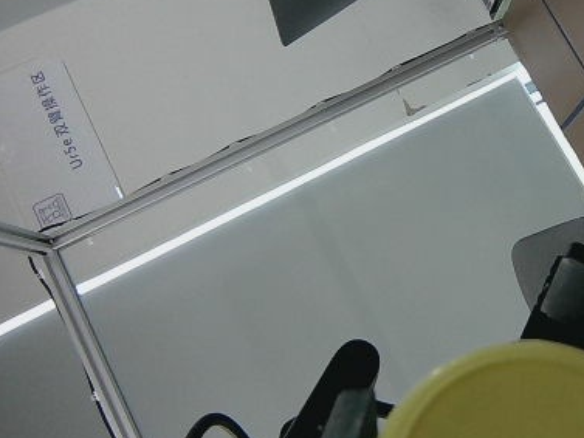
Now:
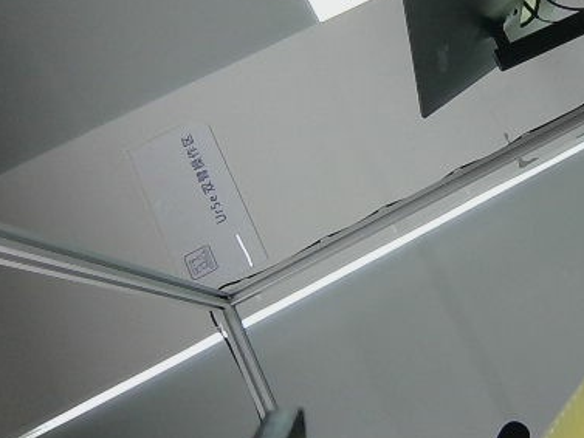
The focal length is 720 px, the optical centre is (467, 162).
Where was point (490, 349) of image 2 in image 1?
[373, 302]
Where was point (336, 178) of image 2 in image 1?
[209, 123]
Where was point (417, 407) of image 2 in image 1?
[294, 364]
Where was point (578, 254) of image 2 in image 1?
[466, 206]
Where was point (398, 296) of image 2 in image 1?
[276, 249]
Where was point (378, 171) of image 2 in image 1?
[256, 116]
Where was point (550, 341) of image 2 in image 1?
[435, 294]
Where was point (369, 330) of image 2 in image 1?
[243, 284]
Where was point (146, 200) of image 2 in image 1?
out of view
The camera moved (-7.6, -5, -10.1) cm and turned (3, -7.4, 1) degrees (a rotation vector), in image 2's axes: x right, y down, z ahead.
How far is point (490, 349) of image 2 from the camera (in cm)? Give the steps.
In image 1: (373, 302)
Lens distortion: small
With the camera's turn undone = (373, 302) rotated by (-3, 7.4, -1) degrees = (469, 341)
Shift in x = 469 - 490 = -21 px
Pixels from centre = 469 - 467 = 2 px
Depth = (focal length * move right - pixels from centre * move ahead) / shift = (720 * (-7.6) - 2 * (-10.1)) / (-21) = (-5472 - (-20.2)) / (-21) = -5451.8 / (-21) = 259.6 cm
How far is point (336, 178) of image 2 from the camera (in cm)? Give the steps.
In image 1: (209, 123)
Lens distortion: small
With the camera's turn undone = (209, 123) rotated by (-3, 7.4, -1) degrees = (310, 165)
Shift in x = 310 - 336 = -26 px
Pixels from centre = 310 - 467 = -157 px
Depth = (focal length * move right - pixels from centre * move ahead) / shift = (720 * (-7.6) - (-157) * (-10.1)) / (-26) = (-5472 - 1585.7) / (-26) = -7057.7 / (-26) = 271.4 cm
